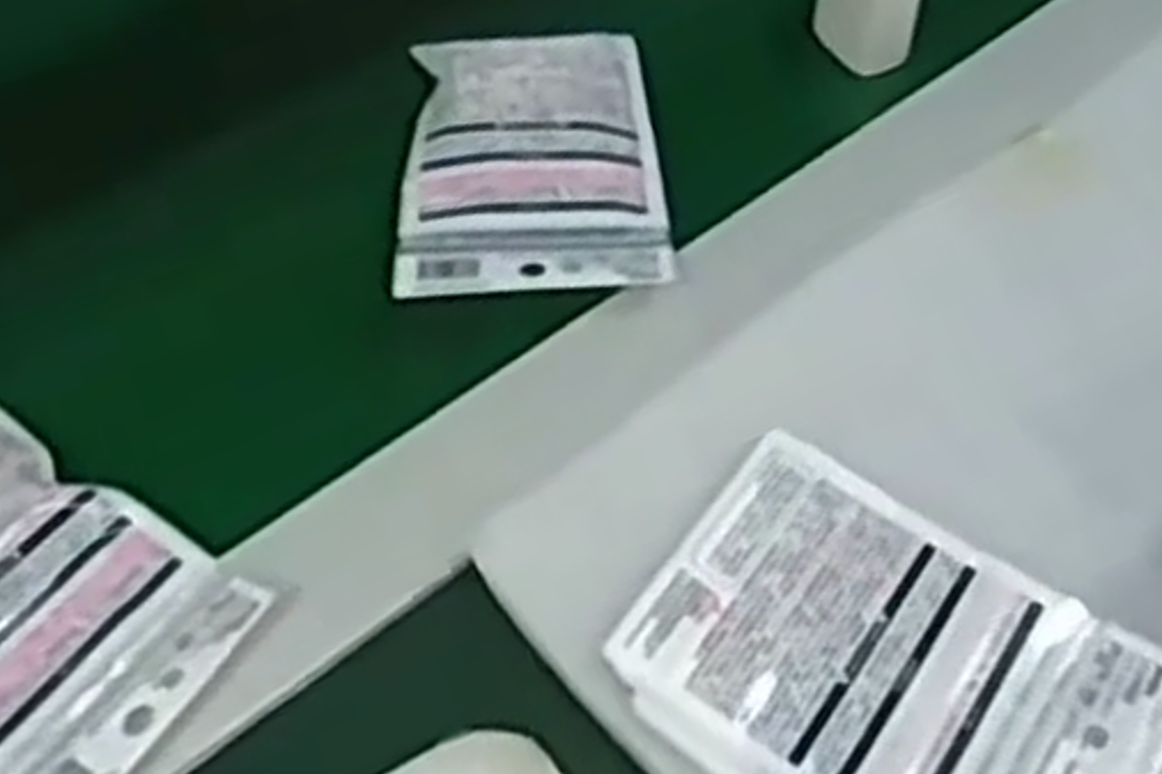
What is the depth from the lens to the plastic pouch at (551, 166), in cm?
61.3
